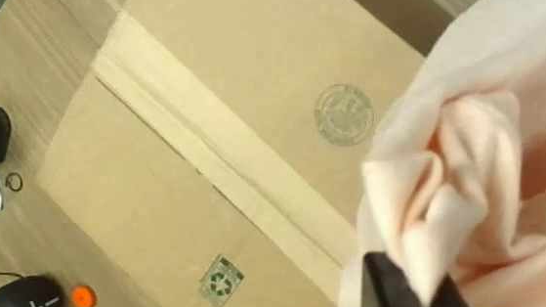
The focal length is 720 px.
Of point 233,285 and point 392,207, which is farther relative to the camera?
point 233,285

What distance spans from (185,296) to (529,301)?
0.564 m

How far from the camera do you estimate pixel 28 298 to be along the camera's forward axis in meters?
1.088

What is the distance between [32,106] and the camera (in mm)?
1105

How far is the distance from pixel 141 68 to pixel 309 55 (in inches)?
6.70

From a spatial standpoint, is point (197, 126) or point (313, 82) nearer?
point (313, 82)

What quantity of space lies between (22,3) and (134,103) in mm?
494

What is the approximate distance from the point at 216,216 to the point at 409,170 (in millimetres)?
513

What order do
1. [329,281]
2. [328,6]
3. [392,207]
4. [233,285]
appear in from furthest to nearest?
[233,285]
[329,281]
[328,6]
[392,207]

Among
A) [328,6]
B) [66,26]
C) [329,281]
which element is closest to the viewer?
[328,6]

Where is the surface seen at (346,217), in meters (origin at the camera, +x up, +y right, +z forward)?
(-0.054, 0.062, 0.599)

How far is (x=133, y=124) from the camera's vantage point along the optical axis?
686mm

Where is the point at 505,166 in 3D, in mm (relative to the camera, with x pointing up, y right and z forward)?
(-3, 52, 161)

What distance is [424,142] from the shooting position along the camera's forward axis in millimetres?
164

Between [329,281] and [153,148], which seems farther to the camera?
[153,148]

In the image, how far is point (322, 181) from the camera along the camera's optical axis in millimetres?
605

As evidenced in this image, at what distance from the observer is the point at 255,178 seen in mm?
634

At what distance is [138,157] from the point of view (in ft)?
2.264

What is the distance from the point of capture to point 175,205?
68.1 centimetres

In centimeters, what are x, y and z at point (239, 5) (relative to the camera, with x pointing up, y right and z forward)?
(12.4, -2.8, 61.3)

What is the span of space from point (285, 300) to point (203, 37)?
0.804 ft

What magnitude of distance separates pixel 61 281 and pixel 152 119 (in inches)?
22.81

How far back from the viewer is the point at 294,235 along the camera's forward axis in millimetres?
627
